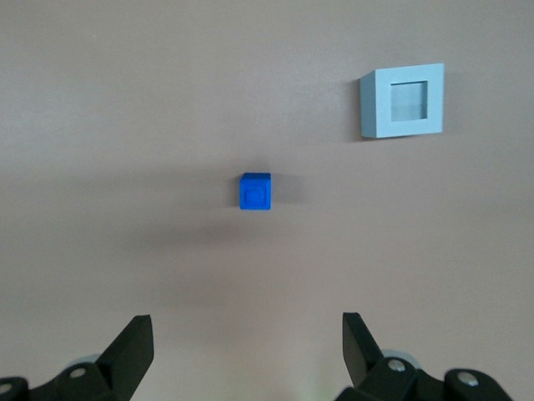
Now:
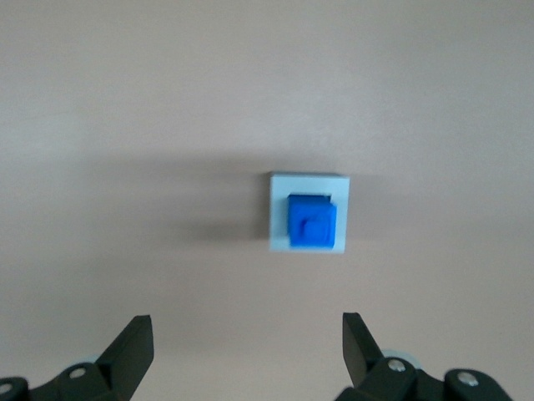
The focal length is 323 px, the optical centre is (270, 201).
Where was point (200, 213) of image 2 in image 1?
[294, 122]
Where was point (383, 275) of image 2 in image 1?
[464, 172]
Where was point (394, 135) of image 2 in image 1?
[476, 34]
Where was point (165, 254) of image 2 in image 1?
[262, 164]
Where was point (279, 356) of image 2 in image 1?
[368, 255]
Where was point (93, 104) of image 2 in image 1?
[192, 23]
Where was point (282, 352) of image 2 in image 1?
[371, 252]
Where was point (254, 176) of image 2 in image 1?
[344, 83]
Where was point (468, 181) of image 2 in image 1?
out of view
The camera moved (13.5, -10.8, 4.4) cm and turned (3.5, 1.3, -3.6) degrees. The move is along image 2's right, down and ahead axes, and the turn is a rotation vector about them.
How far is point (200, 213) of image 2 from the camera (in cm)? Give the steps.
In image 1: (294, 122)
Lens distortion: small
With the camera's turn undone = (294, 122) rotated by (-3.5, -1.3, 3.6) degrees = (291, 144)
Shift in x = 291 − 200 = 91 px
Pixels from centre = 291 − 270 = 21 px
Depth = (focal length × move right − pixels from centre × move ahead) ÷ shift = (323 × 13.5 − 21 × 4.4) ÷ 91 = (4360.5 − 92.4) ÷ 91 = 4268.1 ÷ 91 = 46.9 cm
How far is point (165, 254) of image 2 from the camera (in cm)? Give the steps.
In image 1: (262, 164)
Lens distortion: small
With the camera's turn undone = (262, 164) rotated by (-3.5, -1.3, 3.6) degrees = (256, 183)
Shift in x = 256 − 165 = 91 px
Pixels from centre = 256 − 270 = -14 px
Depth = (focal length × move right − pixels from centre × move ahead) ÷ shift = (323 × 13.5 − (-14) × 4.4) ÷ 91 = (4360.5 − (-61.6)) ÷ 91 = 4422.1 ÷ 91 = 48.6 cm
